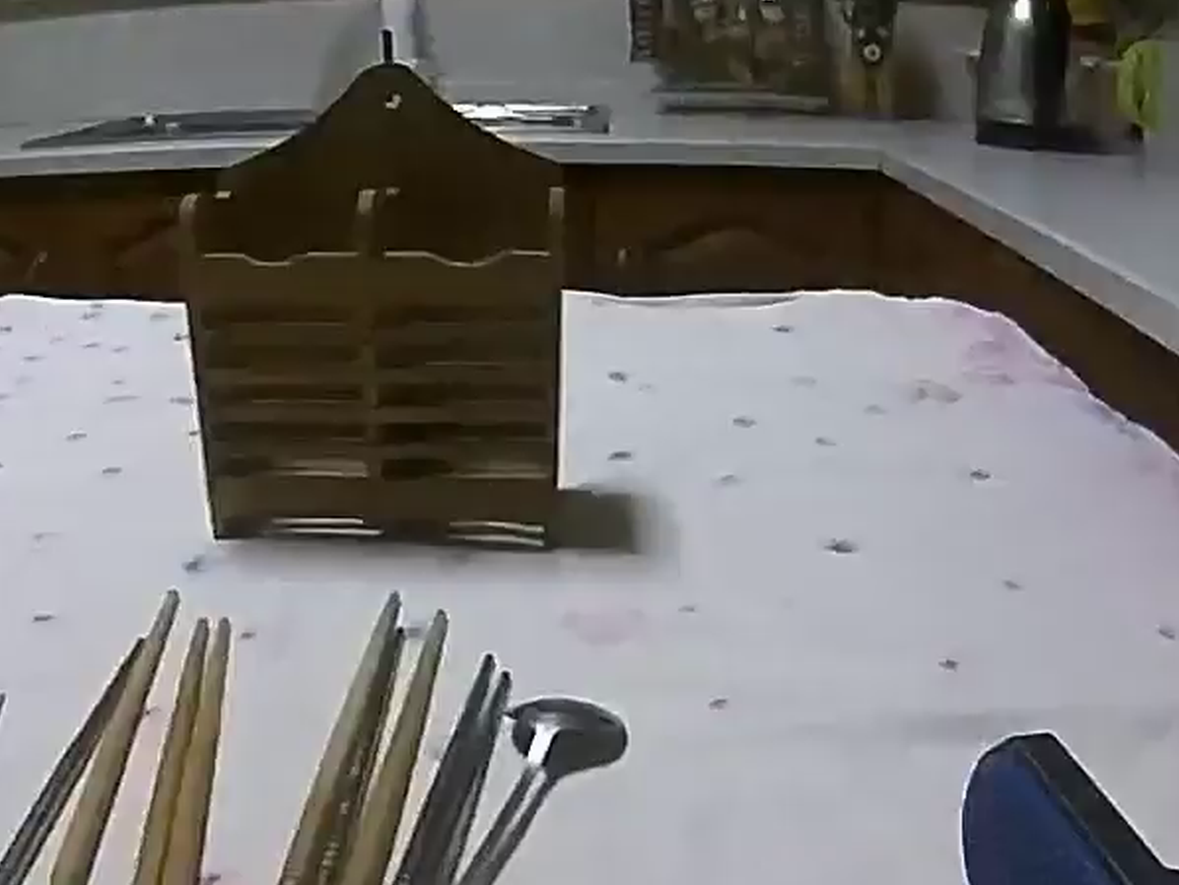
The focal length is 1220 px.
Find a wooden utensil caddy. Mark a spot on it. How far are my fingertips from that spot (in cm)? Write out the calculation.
Where the fingertips would meet: pixel (459, 718), depth ≈ 12.9 cm
Wooden utensil caddy: pixel (377, 265), depth ≈ 46.0 cm
Forward = object depth - fingertip depth = 46.0 - 12.9 = 33.1 cm
Right of the fingertips ≈ -2.8 cm
Down from the fingertips ≈ -8.1 cm
Straight-line distance = sqrt(forward^2 + right^2 + down^2) = sqrt(33.1^2 + (-2.8)^2 + (-8.1)^2) = 34.2 cm
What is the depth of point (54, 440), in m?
0.607
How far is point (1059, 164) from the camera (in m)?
1.291
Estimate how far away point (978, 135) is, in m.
1.517
